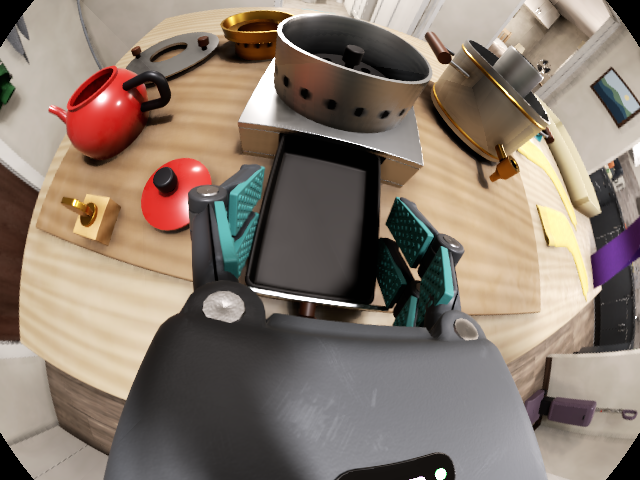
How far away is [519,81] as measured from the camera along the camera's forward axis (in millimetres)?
147

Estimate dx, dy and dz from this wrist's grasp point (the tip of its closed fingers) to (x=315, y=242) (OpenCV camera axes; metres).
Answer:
(-0.005, 0.009, 0.032)

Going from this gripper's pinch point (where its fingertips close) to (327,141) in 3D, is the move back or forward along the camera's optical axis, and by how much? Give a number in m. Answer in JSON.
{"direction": "forward", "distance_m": 0.028}

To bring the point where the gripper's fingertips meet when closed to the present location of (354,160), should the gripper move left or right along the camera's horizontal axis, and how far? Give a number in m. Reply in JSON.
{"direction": "right", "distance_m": 0.026}

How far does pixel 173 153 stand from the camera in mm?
171

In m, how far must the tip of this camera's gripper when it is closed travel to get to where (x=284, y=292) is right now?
0.044

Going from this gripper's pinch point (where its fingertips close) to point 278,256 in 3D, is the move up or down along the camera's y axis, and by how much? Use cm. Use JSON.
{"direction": "down", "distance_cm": 1.9}

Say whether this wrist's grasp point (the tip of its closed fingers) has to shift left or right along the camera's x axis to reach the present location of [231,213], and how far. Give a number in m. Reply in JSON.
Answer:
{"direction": "left", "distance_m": 0.038}

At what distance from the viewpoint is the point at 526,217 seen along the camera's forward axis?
9.78 inches

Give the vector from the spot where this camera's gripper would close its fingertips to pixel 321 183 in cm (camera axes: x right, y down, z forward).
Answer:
(-0.1, -3.8, 4.6)

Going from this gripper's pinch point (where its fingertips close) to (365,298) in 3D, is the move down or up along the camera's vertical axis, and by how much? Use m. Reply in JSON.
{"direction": "down", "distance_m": 0.046}

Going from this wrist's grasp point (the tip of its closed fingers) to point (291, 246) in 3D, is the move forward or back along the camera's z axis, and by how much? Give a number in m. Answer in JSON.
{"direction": "forward", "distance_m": 0.028}

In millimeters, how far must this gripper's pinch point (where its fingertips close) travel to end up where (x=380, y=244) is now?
41

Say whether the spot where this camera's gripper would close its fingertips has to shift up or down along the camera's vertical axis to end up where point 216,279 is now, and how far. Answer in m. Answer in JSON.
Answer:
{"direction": "down", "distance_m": 0.017}

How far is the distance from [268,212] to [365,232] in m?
0.074

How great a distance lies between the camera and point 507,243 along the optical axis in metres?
0.220

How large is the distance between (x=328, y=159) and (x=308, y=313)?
0.405 ft

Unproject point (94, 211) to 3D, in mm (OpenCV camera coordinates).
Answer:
(-187, -24, 119)

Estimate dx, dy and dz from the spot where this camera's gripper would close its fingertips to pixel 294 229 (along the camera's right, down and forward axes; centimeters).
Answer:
(-2.1, 0.0, 3.2)

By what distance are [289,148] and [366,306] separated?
13.3cm
